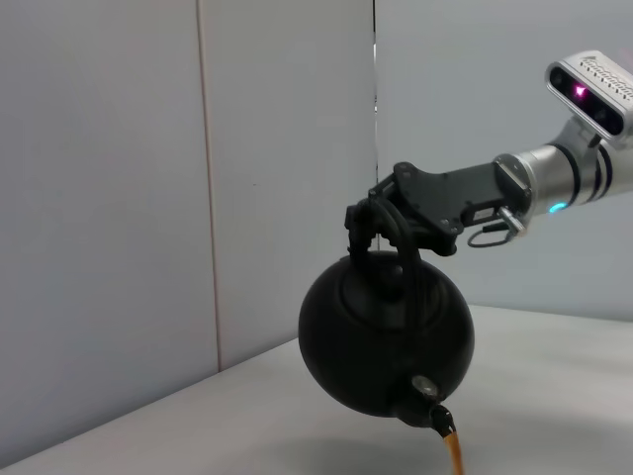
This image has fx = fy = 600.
Q1. depth of the handle seen at (406, 281)
A1. 38.5 centimeters.

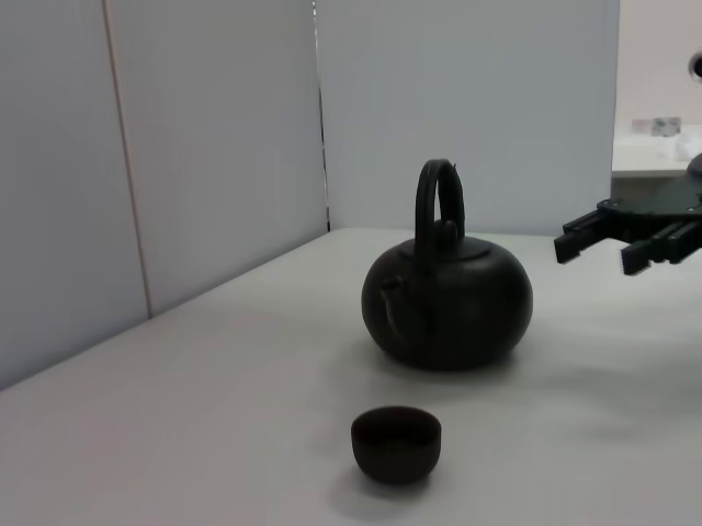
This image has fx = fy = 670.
Q2. depth of the spot at (202, 457)
A2. 41.8 centimeters.

